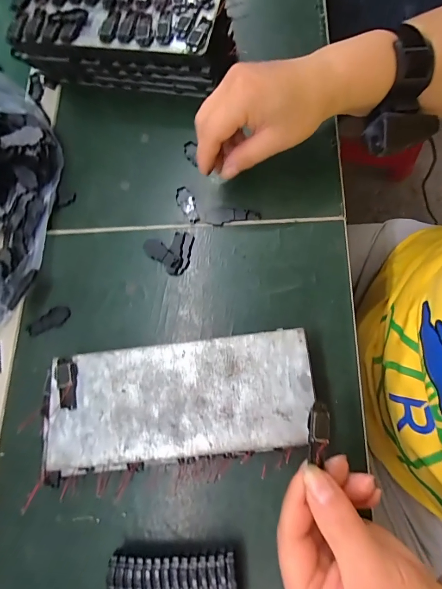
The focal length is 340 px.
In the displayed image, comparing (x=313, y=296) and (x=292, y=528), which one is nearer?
(x=292, y=528)

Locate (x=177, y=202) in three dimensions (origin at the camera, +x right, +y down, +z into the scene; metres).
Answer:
(-0.039, -0.090, 0.324)

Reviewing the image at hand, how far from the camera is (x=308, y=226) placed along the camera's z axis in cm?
29.3

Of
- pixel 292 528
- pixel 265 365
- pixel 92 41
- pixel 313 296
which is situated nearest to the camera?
pixel 292 528

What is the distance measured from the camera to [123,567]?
252mm

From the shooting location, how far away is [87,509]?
11.10 inches

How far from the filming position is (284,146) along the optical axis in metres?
0.256

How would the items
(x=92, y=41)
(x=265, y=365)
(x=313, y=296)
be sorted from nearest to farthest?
(x=265, y=365), (x=313, y=296), (x=92, y=41)

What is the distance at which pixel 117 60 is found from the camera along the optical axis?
1.057ft

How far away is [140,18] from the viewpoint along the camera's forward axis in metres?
0.303

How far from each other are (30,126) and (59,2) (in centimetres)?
12.3

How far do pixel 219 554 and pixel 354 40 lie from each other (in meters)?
0.392

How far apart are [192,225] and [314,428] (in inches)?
7.94

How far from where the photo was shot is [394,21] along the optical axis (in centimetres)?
58.5

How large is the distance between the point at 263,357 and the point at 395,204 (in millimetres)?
1017

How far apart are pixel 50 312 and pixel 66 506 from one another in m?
0.155

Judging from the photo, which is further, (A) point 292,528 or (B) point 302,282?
(B) point 302,282

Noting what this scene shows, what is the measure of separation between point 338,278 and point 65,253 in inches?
10.09

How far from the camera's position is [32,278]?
0.316 meters

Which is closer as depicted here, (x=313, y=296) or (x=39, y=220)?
(x=313, y=296)

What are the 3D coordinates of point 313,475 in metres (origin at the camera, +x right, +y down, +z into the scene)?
(0.053, 0.101, 0.191)

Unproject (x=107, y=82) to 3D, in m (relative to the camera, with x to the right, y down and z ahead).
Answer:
(-0.118, -0.227, 0.359)

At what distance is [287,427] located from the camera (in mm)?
238
